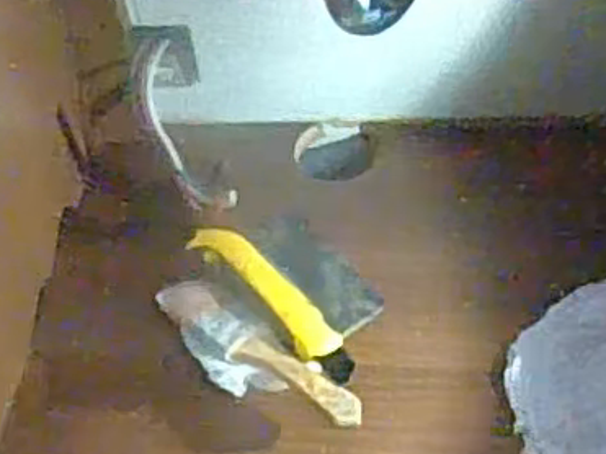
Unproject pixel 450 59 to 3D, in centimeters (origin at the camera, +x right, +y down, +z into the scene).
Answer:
(11.7, -13.3, 82.1)

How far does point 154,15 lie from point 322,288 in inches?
10.85

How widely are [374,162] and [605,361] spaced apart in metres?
0.25

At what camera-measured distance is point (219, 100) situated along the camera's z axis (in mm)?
883

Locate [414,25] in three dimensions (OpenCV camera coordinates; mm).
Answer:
(89, -162, 830)

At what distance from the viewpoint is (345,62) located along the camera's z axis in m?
0.86

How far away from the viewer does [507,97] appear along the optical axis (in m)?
0.79

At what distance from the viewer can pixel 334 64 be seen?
2.838 ft

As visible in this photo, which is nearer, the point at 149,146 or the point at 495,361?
the point at 495,361

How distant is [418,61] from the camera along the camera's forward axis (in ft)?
2.74

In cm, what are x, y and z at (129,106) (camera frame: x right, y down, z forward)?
(-14.4, -10.0, 85.6)

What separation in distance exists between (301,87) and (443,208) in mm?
165

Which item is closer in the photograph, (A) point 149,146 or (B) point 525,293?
(B) point 525,293

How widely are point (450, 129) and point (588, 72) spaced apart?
0.12 metres

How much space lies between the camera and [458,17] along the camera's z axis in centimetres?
80.8

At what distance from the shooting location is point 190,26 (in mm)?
866

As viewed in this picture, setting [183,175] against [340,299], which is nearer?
[340,299]

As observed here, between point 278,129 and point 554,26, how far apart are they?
0.835 ft

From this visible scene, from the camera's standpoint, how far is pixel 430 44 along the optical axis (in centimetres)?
82.6

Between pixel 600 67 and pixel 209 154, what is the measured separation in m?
0.32

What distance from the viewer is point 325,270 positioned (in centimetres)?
77.3
